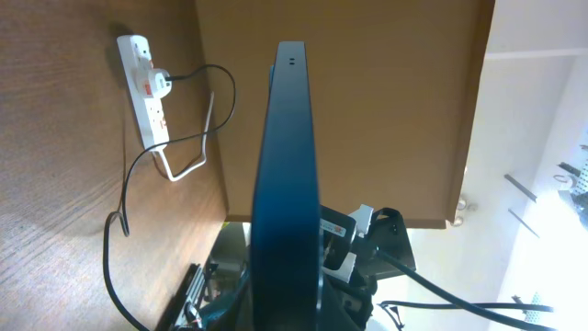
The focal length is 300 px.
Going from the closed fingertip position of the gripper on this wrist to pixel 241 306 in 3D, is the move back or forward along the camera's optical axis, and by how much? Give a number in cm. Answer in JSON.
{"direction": "back", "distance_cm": 2.6}

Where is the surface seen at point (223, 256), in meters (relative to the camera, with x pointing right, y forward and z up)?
(-0.679, 2.859, -0.872)

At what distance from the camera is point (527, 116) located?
2234 mm

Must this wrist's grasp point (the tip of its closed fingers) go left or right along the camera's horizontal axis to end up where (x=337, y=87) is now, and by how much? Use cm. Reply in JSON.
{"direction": "right", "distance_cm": 13.0}

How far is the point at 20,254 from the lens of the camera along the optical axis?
326mm

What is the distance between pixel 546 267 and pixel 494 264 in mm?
489

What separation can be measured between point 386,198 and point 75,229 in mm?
866

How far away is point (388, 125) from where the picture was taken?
0.917 metres

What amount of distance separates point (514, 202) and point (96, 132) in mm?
3051

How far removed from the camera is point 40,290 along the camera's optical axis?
34.8 centimetres

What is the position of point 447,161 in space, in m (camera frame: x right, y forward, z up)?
(0.490, 0.947, 0.015)

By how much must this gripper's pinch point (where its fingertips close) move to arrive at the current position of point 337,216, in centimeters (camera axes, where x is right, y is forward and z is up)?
(3.4, 13.1, -0.4)

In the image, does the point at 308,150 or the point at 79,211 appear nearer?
the point at 308,150

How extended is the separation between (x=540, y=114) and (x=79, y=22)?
2813mm

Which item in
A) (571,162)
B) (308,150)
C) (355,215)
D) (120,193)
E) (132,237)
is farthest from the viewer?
(571,162)

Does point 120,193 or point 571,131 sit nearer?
point 120,193

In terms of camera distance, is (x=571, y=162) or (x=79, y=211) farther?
(x=571, y=162)

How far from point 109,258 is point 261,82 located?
0.630m

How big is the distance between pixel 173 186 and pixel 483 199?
2.704 m

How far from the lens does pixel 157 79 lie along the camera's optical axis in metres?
0.510

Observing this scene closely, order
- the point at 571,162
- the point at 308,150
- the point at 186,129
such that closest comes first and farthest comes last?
the point at 308,150 → the point at 186,129 → the point at 571,162

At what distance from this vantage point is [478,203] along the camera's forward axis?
2.592 meters

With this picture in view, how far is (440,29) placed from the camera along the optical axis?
80.8 cm

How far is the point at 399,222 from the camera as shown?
307mm

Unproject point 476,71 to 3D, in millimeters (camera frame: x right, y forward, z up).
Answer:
(514, 834, 268)

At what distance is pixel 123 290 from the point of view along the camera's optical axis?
0.496 m

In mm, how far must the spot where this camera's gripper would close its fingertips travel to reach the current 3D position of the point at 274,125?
47
